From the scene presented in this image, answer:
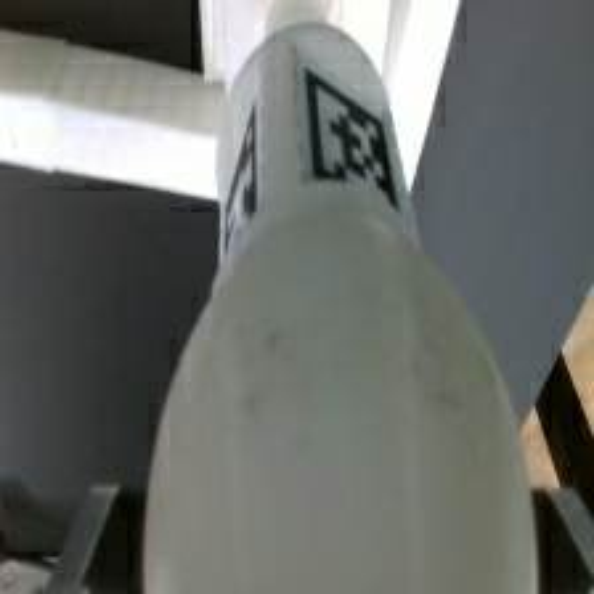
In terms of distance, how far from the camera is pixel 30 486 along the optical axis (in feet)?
1.178

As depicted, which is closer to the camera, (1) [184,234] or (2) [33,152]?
(2) [33,152]

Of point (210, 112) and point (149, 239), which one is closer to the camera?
point (210, 112)

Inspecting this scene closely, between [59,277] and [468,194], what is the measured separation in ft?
0.870

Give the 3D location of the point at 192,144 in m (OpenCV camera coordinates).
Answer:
(-0.054, -0.041, 0.209)

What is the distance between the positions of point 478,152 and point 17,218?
0.280 metres

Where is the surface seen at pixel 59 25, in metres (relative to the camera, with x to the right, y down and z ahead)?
(-0.121, -0.075, 0.210)

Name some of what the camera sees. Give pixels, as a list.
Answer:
- bulb (319, 319)

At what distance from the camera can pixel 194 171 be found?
0.701ft

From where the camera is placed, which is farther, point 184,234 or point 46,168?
point 184,234

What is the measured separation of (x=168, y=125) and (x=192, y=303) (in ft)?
0.327

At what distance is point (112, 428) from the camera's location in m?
0.338

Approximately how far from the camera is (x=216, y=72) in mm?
216

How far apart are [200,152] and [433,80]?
0.382 feet

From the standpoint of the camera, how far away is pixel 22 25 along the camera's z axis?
0.209m

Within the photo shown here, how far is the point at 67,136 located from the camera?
0.201m

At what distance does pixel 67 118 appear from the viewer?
0.648 ft

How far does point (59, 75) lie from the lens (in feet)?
0.662
